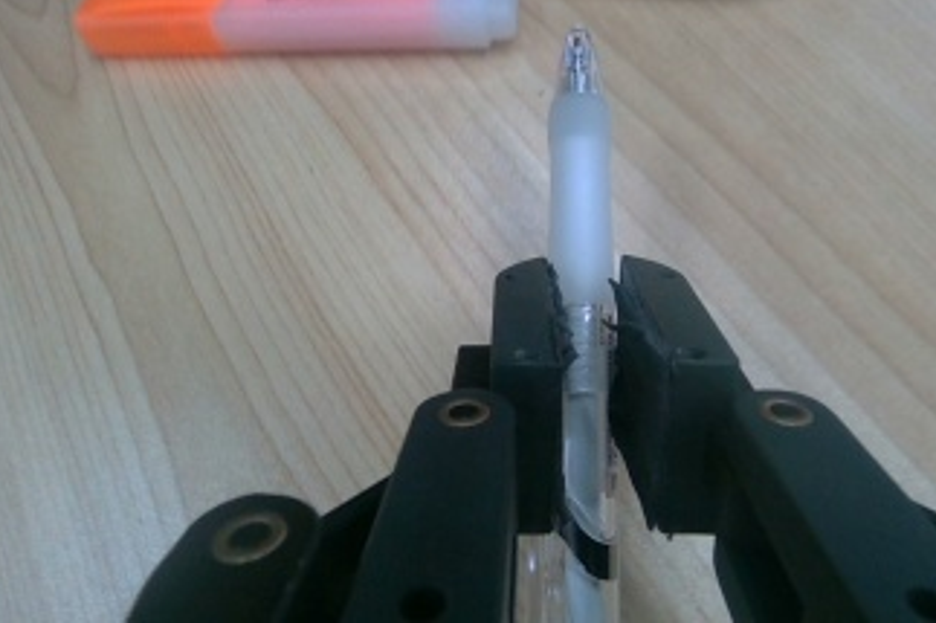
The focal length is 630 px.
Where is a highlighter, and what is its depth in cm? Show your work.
Position in the image: (378, 7)
Opposite edges: (79, 13), (516, 2)
Apparent span = sqrt((516 - 79)^2 + (13 - 2)^2) = 437 px
Physical span: about 12.0 cm
Depth = focal length * physical span / apparent span = 630 * 12.0 / 437 = 17.3 cm
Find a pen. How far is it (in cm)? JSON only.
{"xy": [569, 259], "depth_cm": 9.5}
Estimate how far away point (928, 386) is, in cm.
12.5
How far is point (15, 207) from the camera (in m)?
0.158
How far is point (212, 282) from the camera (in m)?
0.145
